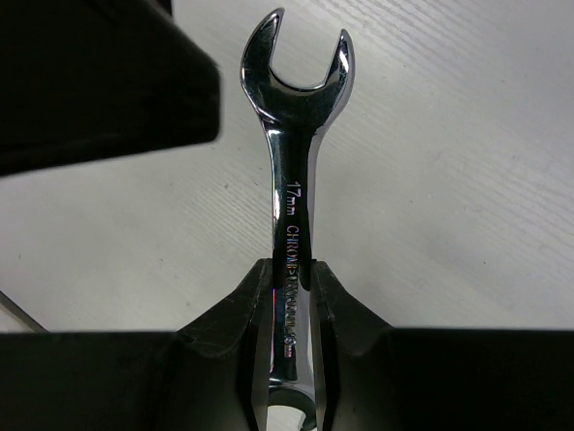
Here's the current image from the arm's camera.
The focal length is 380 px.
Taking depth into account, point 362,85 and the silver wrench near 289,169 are 4.1 inches apart.
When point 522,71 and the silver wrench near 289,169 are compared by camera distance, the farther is point 522,71.
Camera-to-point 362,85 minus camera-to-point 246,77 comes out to 3.6 inches.
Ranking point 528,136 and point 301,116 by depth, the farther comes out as point 528,136.
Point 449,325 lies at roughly 8.5 inches from the camera.
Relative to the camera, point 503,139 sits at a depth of 7.5 inches.
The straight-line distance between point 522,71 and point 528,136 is 1.2 inches.
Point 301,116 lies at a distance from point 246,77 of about 0.8 inches.
